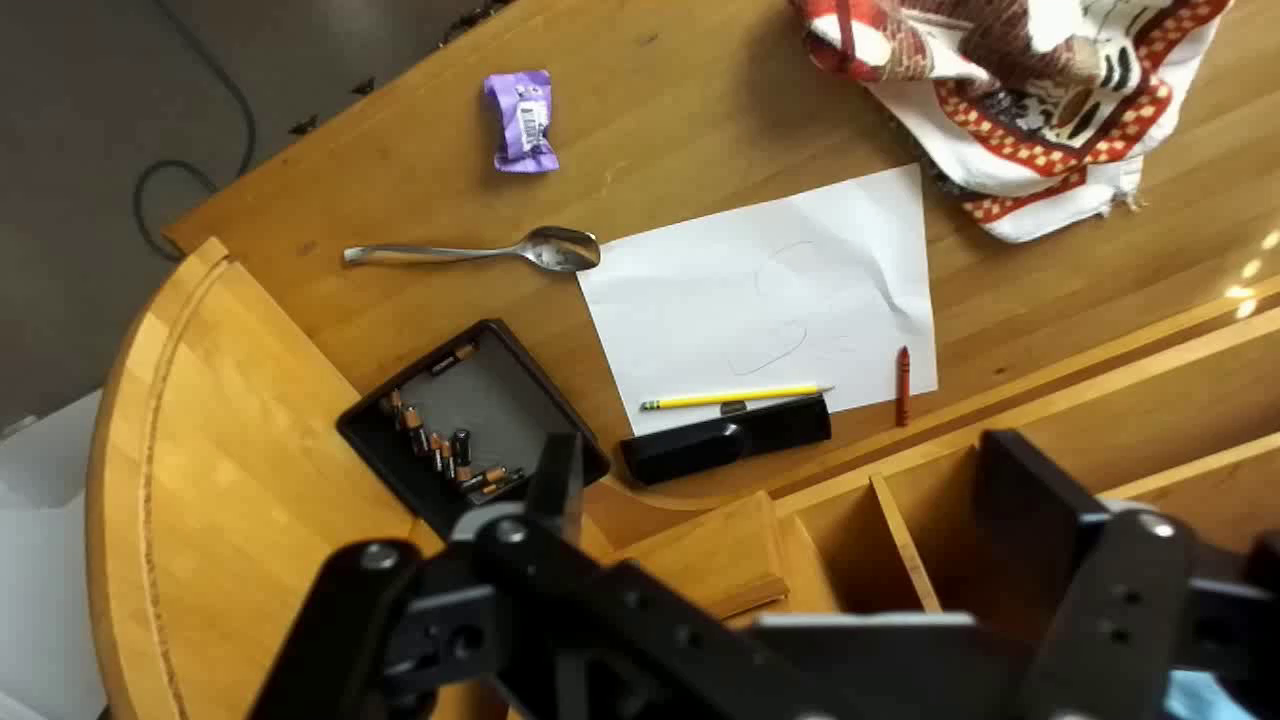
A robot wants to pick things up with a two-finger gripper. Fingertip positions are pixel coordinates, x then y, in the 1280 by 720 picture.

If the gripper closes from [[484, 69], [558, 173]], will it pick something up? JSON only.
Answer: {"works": true}

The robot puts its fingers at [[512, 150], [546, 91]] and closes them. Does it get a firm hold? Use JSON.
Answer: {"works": false, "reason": "too_narrow"}

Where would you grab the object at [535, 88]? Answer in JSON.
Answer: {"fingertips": [[494, 122], [564, 120]]}

